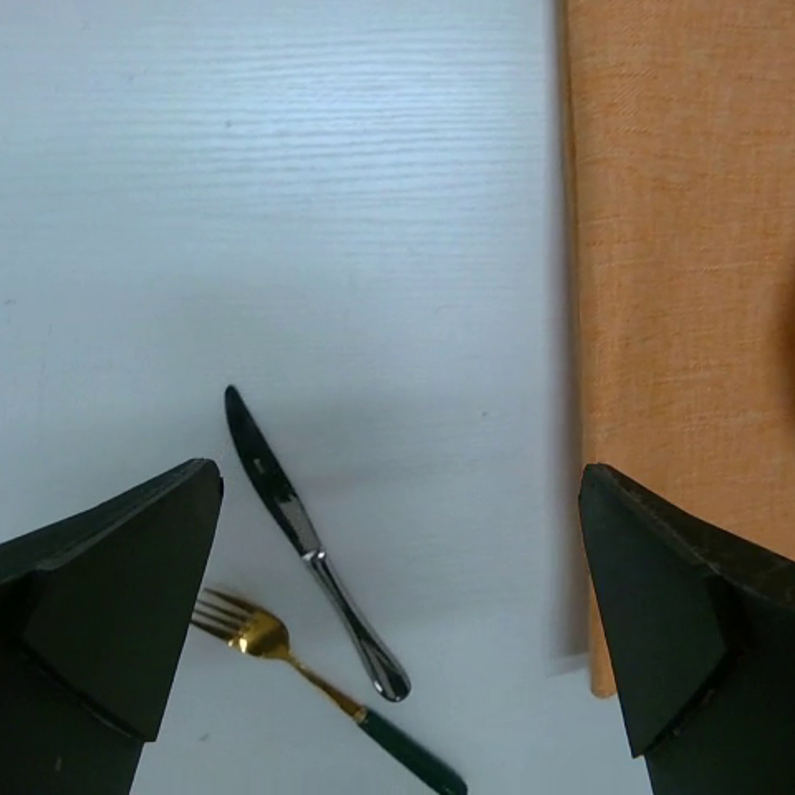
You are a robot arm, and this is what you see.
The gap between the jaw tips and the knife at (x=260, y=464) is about 17.1 cm.
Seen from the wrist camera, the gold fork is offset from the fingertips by 8.4 cm to the left.
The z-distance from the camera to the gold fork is 32.0 cm.
